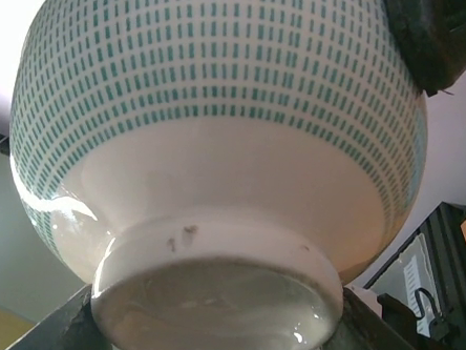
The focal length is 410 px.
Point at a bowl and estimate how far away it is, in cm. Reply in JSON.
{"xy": [218, 122], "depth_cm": 7.4}
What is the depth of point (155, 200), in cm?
7.8
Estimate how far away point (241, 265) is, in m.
0.07
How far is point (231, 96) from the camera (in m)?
0.07
